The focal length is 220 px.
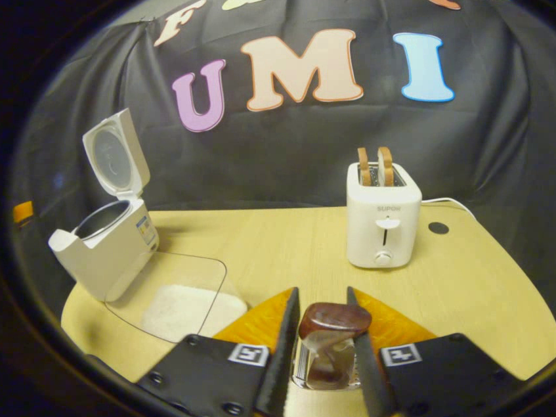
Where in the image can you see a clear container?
[184, 299]

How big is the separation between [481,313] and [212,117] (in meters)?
0.926

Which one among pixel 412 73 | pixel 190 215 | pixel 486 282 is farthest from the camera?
pixel 190 215

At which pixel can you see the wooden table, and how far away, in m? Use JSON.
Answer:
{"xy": [485, 305], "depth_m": 0.174}

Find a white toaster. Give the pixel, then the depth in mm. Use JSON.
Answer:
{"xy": [382, 217], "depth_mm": 285}

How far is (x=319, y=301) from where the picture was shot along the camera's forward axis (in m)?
0.310

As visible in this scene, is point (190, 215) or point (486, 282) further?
point (190, 215)

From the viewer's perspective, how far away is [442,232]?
381mm

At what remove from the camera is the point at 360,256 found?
0.339m

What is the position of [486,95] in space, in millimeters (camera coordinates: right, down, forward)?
(616, -423, 311)

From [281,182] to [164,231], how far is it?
457 mm

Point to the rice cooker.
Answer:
(105,253)

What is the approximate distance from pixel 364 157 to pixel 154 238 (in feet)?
1.772

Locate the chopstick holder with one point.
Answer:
(301, 375)

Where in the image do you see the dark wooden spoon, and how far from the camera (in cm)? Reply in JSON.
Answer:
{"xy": [335, 322], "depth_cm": 9.0}

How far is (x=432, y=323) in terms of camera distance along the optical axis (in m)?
0.199

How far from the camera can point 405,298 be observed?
0.263 metres

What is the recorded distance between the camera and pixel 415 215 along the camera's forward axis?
0.275 m

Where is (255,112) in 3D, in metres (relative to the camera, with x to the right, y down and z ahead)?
(-0.091, -0.349, 0.621)

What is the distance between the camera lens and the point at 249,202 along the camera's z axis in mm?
790

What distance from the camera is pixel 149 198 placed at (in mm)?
820

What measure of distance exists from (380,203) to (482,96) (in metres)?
0.612

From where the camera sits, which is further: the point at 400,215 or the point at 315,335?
the point at 400,215
